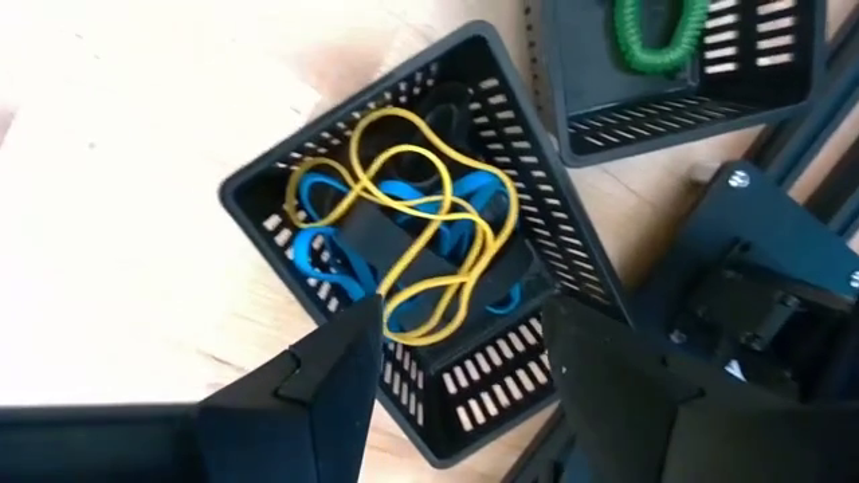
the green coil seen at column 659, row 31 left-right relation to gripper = right
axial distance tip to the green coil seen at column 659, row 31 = 5.3 inches
